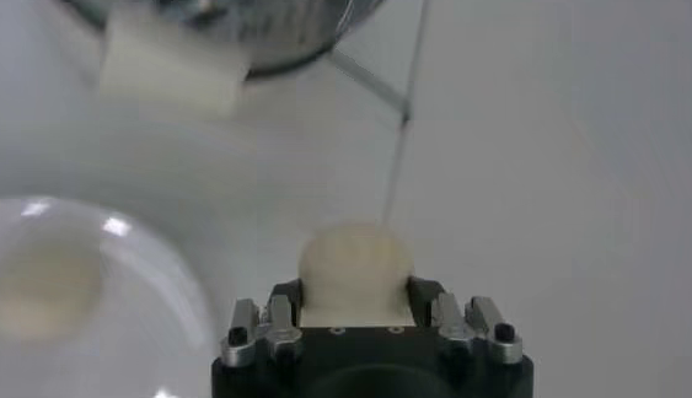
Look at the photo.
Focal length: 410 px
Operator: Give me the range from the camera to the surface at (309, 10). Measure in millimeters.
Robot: 340
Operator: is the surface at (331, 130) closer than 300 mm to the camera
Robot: no
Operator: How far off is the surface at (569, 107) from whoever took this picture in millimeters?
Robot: 783
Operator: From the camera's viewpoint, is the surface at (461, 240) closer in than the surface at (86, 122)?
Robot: no
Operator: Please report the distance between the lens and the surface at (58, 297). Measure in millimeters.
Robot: 365
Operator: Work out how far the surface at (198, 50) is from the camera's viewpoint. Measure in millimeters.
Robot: 253
